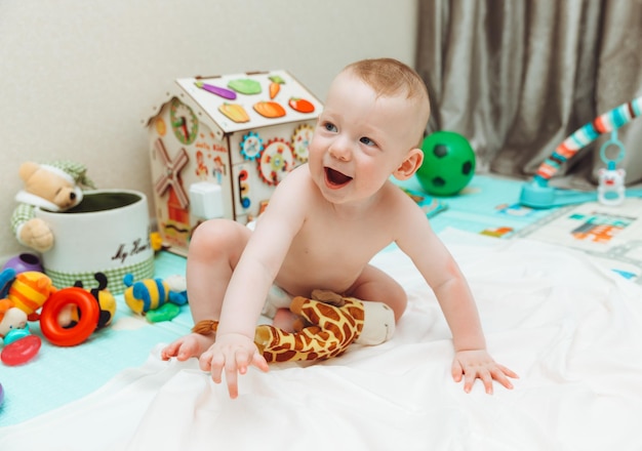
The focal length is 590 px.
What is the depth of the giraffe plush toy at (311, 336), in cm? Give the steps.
Endpoints: (193, 332), (395, 323)
True span ≈ 28.9 cm
Apparent span = √((395 - 193)² + (332 - 323)²) = 202 px
Distance from the camera = focal length · true span / apparent span = 590 · 28.9 / 202 = 84.4 cm
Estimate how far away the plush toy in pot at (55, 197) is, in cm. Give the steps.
Endpoints: (43, 163), (43, 252)
True span ≈ 18.4 cm
Apparent span = 252 - 163 = 89 px
Distance from the camera = focal length · true span / apparent span = 590 · 18.4 / 89 = 122.0 cm
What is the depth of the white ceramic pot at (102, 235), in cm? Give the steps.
Endpoints: (41, 253), (154, 253)
True span ≈ 22.5 cm
Apparent span = 154 - 41 = 113 px
Distance from the camera = focal length · true span / apparent span = 590 · 22.5 / 113 = 117.5 cm
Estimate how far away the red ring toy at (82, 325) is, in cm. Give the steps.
Endpoints: (39, 316), (99, 316)
True span ≈ 9.9 cm
Apparent span = 99 - 39 = 60 px
Distance from the camera = focal length · true span / apparent span = 590 · 9.9 / 60 = 97.3 cm
